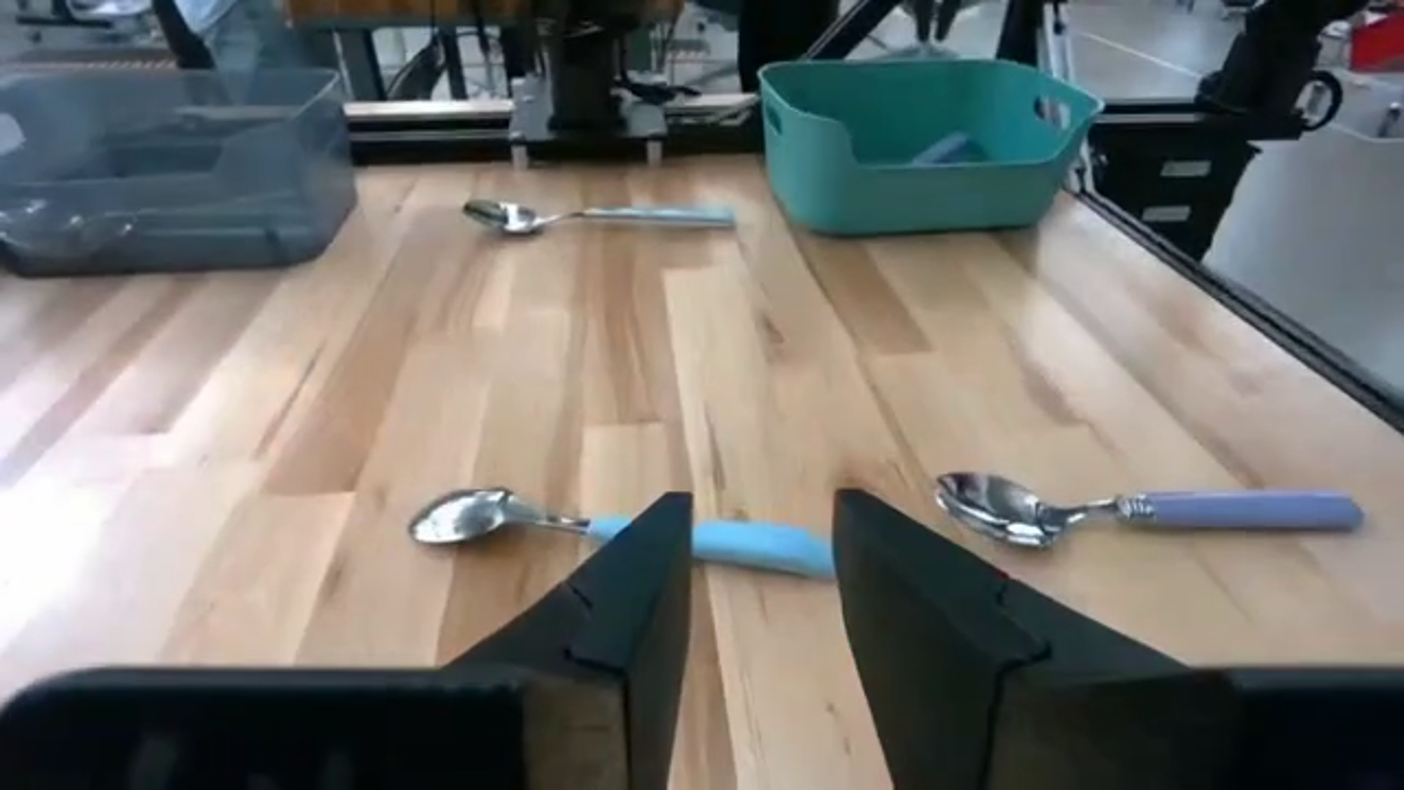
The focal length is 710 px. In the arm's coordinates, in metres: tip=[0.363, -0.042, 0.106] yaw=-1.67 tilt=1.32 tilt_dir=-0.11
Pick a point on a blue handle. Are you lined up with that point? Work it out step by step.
Blue handle: pixel (1187, 508)
Going straight down, the gripper lands: below the image
Gap right in the image: about 0.172 m
Gap up in the image: about 0.117 m
Image right, in the arm's axes = (cos(yaw), sin(yaw)) = (cos(-1.67), sin(-1.67)) = (-0.099, -0.995)
Image up, in the arm's axes = (-sin(yaw), cos(yaw)) = (0.995, -0.099)
Move = gap right * image right + gap up * image up = 0.172 * (-0.099, -0.995) + 0.117 * (0.995, -0.099) = (0.099, -0.183) m
New position = tip + move = (0.363, -0.042) + (0.099, -0.183) = (0.462, -0.225) m
Length of the move = sqrt(0.099^2 + (-0.183)^2) = 0.208 m
Lined up (within 0.02 m)? 0.208 >= 0.02, so no
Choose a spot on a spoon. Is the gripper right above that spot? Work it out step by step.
Spoon: pixel (988, 501)
Going straight down, the gripper lands: below the image
Gap right in the image: about 0.095 m
Gap up in the image: about 0.115 m
Image right, in the arm's axes = (cos(yaw), sin(yaw)) = (cos(-1.67), sin(-1.67)) = (-0.099, -0.995)
Image up, in the arm's axes = (-sin(yaw), cos(yaw)) = (0.995, -0.099)
Move = gap right * image right + gap up * image up = 0.095 * (-0.099, -0.995) + 0.115 * (0.995, -0.099) = (0.105, -0.106) m
New position = tip + move = (0.363, -0.042) + (0.105, -0.106) = (0.468, -0.148) m
Length of the move = sqrt(0.105^2 + (-0.106)^2) = 0.149 m
Lined up (within 0.02 m)? 0.149 >= 0.02, so no
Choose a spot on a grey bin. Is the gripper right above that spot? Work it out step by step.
Grey bin: pixel (202, 176)
Going straight down, the gripper lands: below the image
Gap right in the image: about -0.292 m
Gap up in the image: about 0.316 m
Image right, in the arm's axes = (cos(yaw), sin(yaw)) = (cos(-1.67), sin(-1.67)) = (-0.099, -0.995)
Image up, in the arm's axes = (-sin(yaw), cos(yaw)) = (0.995, -0.099)
Move = gap right * image right + gap up * image up = -0.292 * (-0.099, -0.995) + 0.316 * (0.995, -0.099) = (0.343, 0.259) m
New position = tip + move = (0.363, -0.042) + (0.343, 0.259) = (0.706, 0.217) m
Length of the move = sqrt(0.343^2 + 0.259^2) = 0.430 m
Lined up (within 0.02 m)? 0.430 >= 0.02, so no
